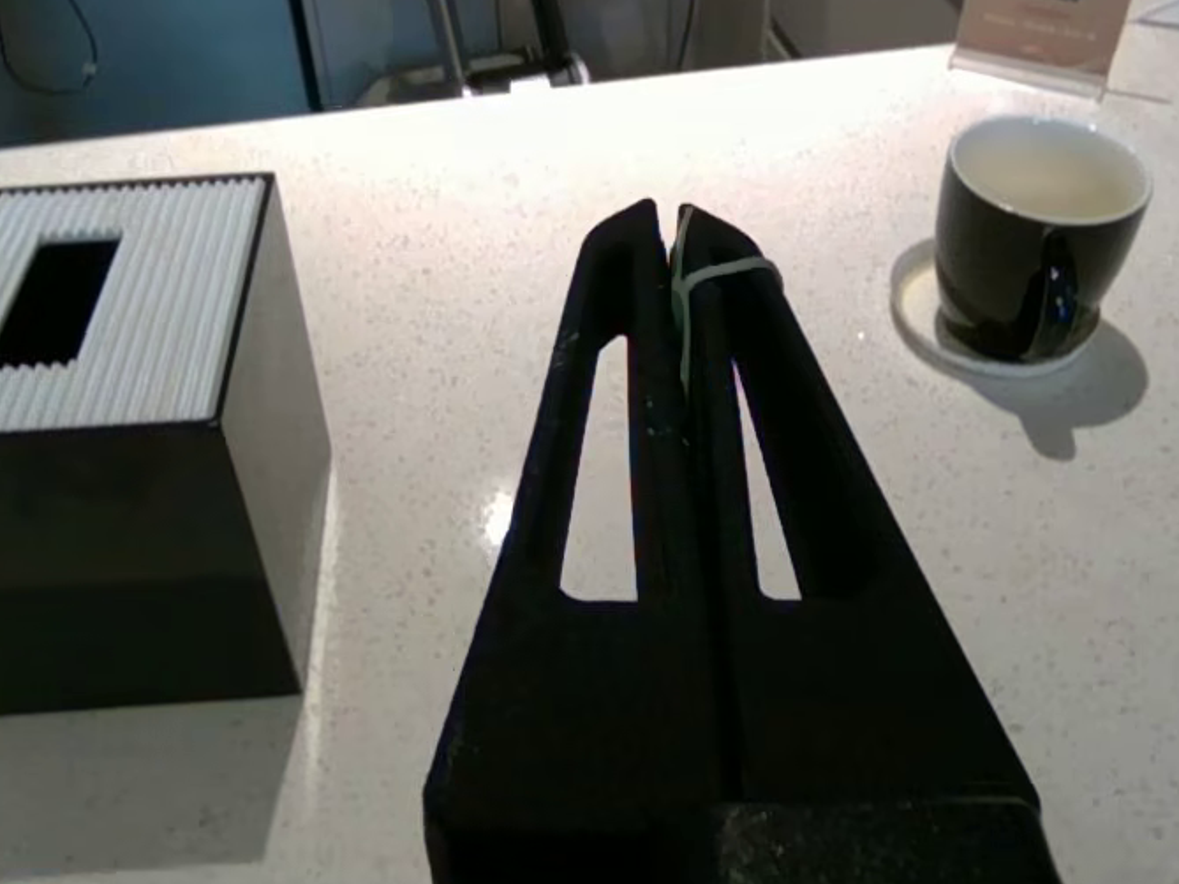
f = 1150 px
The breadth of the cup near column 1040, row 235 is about 3.2 inches.
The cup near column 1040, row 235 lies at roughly 19.6 inches from the camera.
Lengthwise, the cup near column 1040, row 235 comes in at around 4.7 inches.
